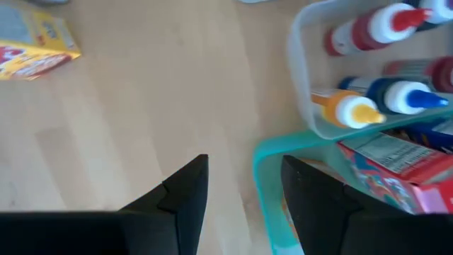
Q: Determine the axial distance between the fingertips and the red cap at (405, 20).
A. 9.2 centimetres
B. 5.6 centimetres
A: A
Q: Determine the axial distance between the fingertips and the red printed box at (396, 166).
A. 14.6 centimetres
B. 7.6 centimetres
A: B
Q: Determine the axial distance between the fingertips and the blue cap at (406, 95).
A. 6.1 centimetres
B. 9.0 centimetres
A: B
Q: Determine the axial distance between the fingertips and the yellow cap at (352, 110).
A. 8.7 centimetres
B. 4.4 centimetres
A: A
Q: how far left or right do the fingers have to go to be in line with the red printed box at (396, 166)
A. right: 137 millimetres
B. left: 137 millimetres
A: A
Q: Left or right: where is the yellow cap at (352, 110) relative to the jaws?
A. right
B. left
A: A
